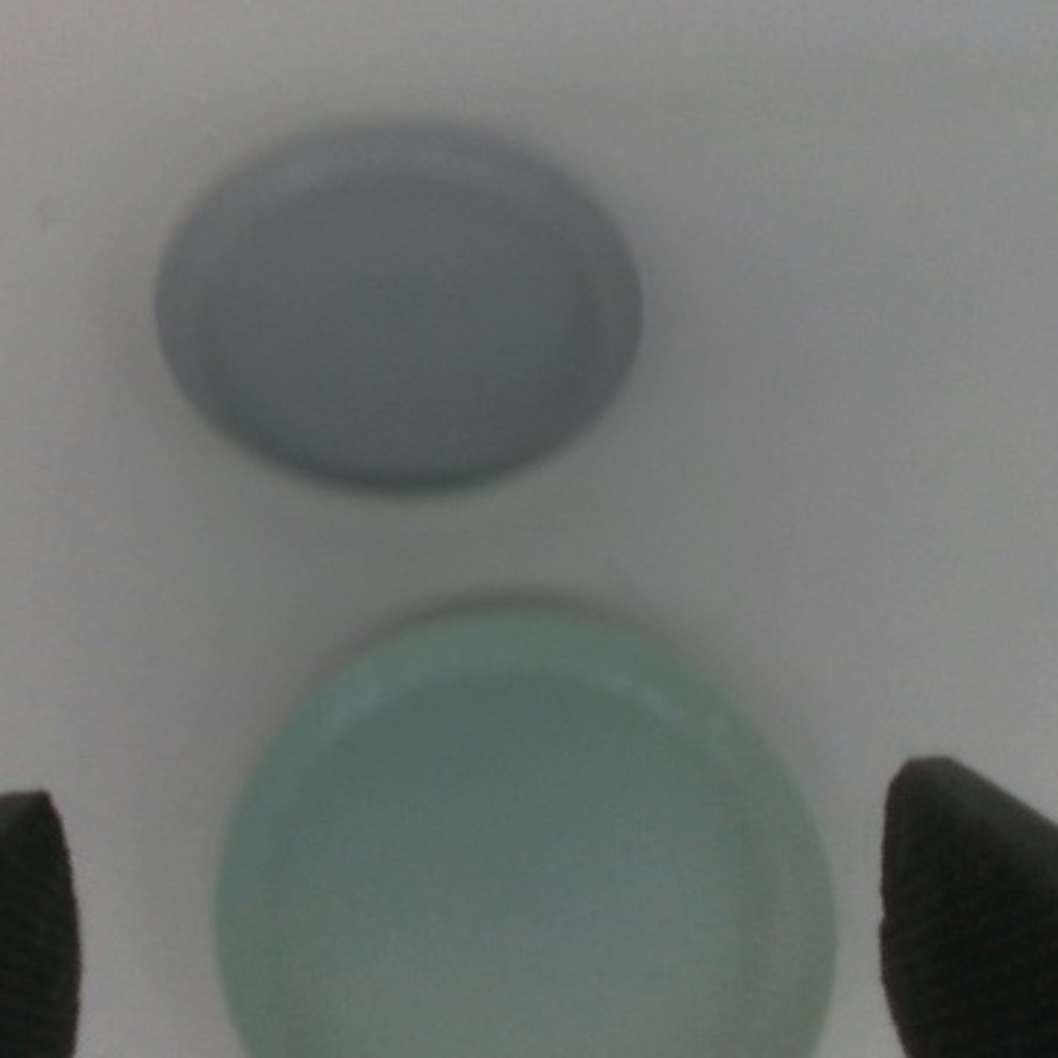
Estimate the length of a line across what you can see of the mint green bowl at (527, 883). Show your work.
Physical size ~ 18.7 cm
Edge pixels: (230, 834), (815, 834)
Size in pixels = 815 - 230 = 585 px
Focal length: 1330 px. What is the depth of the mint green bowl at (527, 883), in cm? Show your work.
Depth = focal length * physical size / size in pixels = 1330 * 18.7 / 585 = 42.5 cm
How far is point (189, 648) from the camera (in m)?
0.455
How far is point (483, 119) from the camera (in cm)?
58.3
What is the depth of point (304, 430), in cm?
49.7
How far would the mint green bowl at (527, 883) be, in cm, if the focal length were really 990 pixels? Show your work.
Depth = focal length * physical size / size in pixels = 990 * 18.7 / 585 = 31.6 cm
